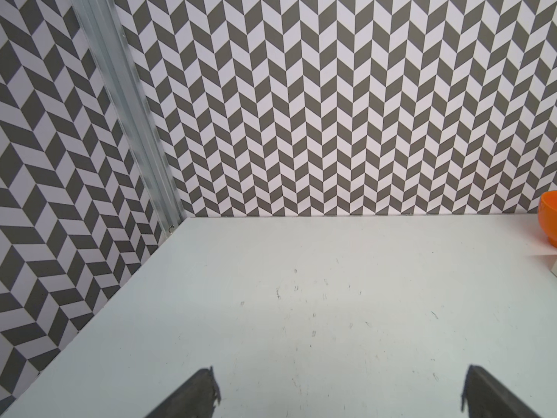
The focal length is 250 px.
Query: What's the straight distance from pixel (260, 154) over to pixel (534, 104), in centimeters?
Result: Approximately 47.3 cm
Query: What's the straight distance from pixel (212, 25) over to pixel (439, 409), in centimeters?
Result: Approximately 50.0 cm
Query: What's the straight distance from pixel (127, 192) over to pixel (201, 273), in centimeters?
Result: Approximately 20.3 cm
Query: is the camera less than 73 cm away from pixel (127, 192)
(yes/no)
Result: Yes
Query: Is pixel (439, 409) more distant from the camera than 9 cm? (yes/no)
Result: Yes
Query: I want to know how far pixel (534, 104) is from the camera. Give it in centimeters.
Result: Approximately 37.3 cm
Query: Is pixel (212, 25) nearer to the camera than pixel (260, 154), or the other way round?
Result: Pixel (212, 25)
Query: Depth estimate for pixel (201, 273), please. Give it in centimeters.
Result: Approximately 36.2 cm
